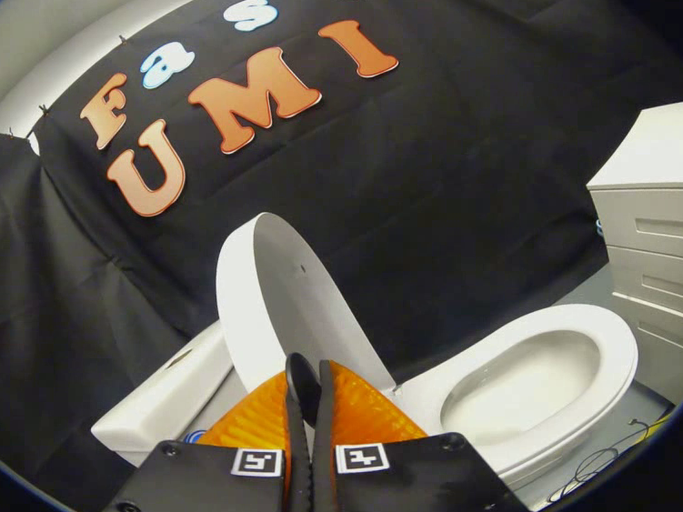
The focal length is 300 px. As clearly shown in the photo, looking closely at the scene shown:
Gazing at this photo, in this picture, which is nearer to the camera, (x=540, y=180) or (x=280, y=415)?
(x=280, y=415)

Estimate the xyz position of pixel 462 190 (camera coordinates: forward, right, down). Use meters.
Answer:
(0.914, 0.406, -0.243)

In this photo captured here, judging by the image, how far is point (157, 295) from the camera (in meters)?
0.97

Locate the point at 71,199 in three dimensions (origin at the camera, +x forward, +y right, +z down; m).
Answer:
(0.813, -1.081, -0.254)

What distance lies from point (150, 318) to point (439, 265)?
1096 mm

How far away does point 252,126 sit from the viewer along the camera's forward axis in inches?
32.79

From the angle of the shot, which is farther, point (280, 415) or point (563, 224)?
point (563, 224)

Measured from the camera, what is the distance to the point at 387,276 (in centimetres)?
97.4

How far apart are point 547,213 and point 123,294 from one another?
1.68 meters

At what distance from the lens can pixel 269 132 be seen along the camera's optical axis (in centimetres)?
84.0

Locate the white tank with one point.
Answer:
(165, 398)

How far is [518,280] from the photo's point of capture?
1007mm

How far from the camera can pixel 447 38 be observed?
2.569ft

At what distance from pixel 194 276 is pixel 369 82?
970 mm

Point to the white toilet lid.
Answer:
[283, 298]

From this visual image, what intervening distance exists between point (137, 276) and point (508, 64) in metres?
1.77

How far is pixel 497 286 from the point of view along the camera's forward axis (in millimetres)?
1007

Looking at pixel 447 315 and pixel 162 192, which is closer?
pixel 162 192

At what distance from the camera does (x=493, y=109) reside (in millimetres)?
852
